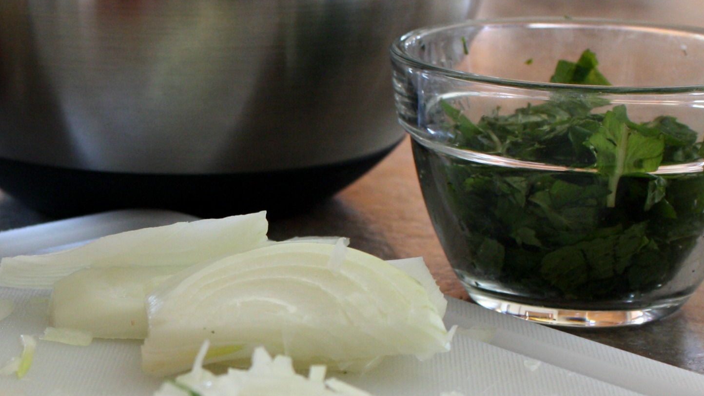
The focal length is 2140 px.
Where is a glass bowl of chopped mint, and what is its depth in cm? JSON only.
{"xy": [586, 158], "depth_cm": 52.9}
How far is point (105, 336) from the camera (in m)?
0.542
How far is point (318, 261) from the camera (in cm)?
52.5
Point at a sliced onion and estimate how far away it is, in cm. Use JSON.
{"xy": [293, 310], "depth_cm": 51.9}
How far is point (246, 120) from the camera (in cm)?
58.4
